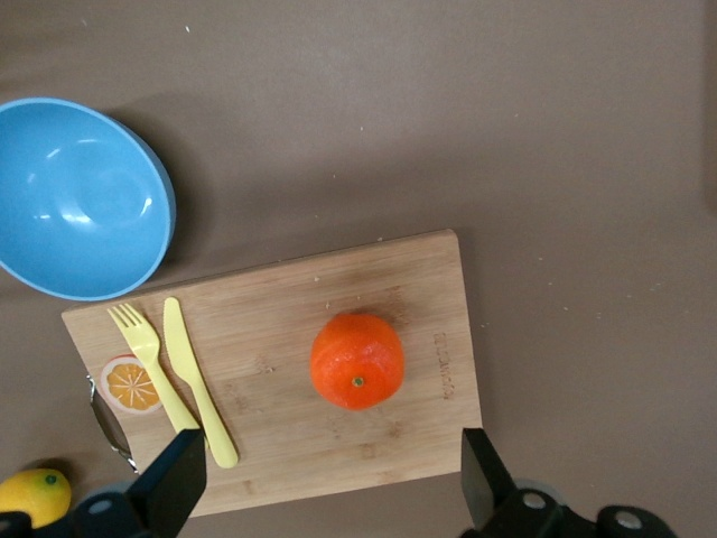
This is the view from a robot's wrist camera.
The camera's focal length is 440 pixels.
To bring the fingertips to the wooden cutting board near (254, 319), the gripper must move 3.1 inches left, 0.3 inches up and 7.7 inches forward.
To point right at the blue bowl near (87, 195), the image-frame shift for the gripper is up.
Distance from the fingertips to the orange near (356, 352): 5.8 inches.
